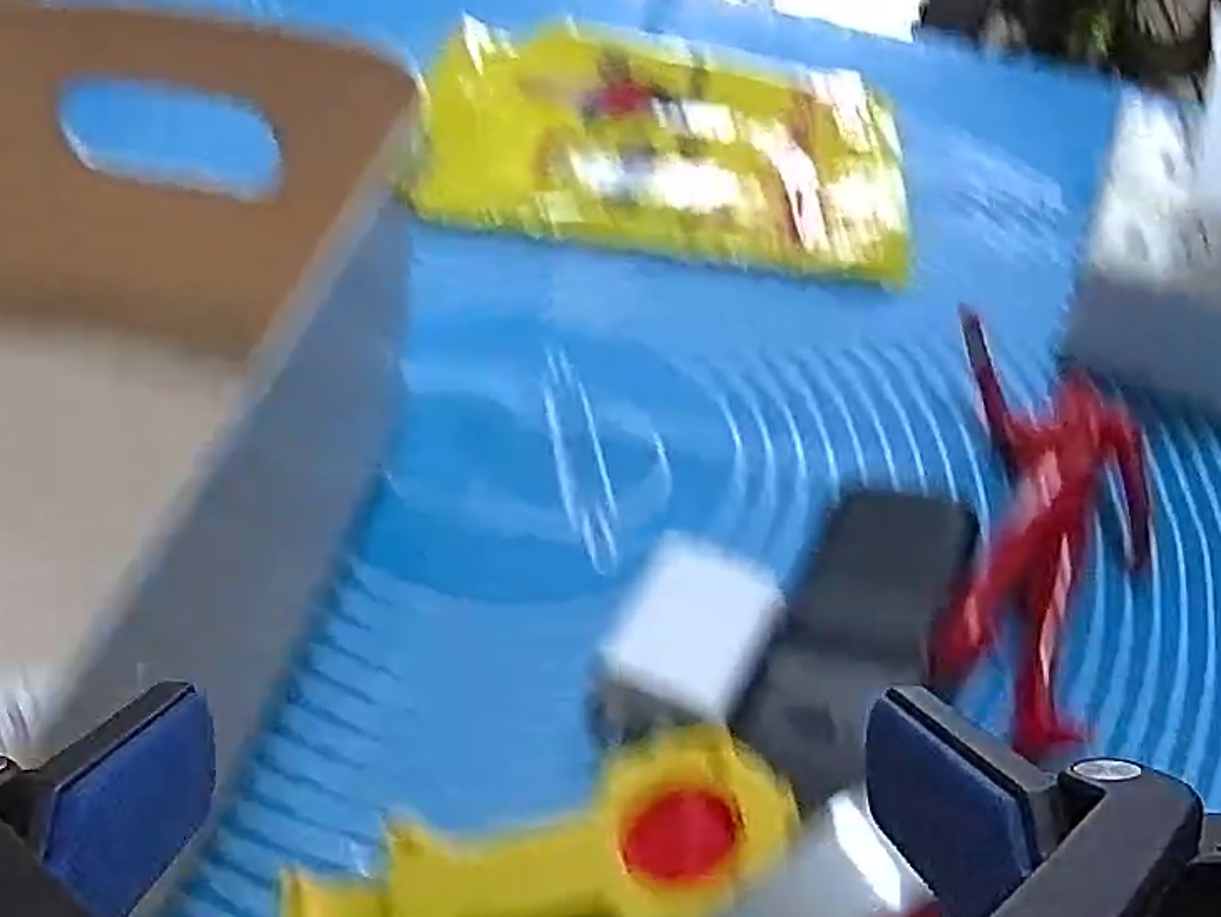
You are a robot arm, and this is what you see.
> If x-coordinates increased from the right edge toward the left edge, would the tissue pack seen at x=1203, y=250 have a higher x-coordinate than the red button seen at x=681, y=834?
no
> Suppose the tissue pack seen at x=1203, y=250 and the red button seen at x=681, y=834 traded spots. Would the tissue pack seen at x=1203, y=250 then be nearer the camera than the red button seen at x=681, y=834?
yes
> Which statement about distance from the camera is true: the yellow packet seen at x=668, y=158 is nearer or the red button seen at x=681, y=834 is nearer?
the red button is nearer
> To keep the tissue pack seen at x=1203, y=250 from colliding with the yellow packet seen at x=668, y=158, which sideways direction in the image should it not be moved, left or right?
left
